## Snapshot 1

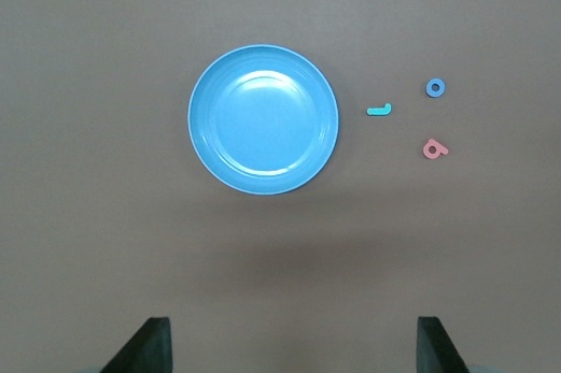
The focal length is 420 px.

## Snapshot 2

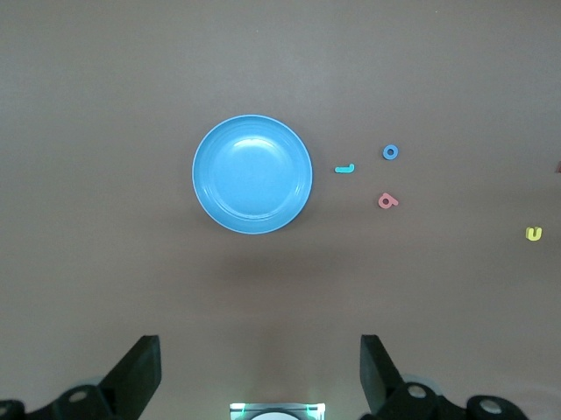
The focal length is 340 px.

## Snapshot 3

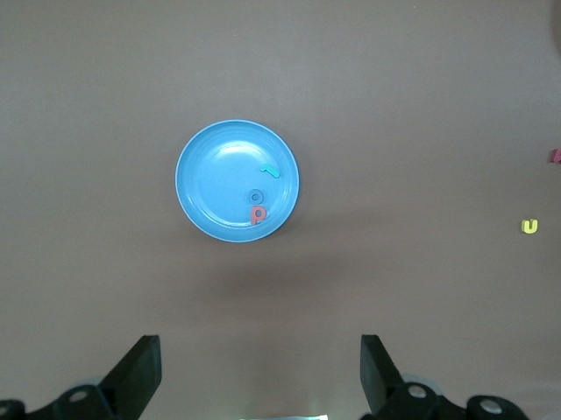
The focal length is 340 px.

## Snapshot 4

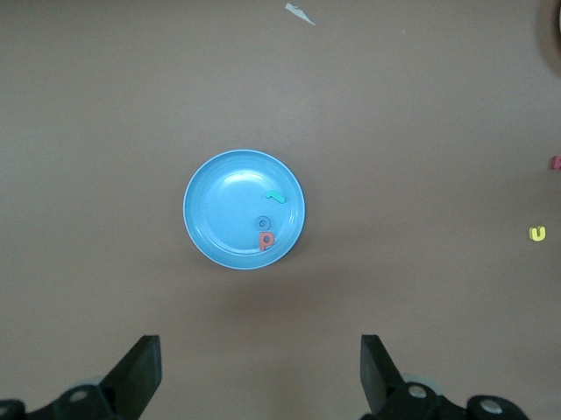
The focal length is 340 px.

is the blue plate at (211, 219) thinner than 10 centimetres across no
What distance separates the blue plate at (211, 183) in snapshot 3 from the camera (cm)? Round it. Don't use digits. fifty-six centimetres
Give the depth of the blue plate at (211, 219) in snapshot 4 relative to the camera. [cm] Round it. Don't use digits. fifty-seven centimetres
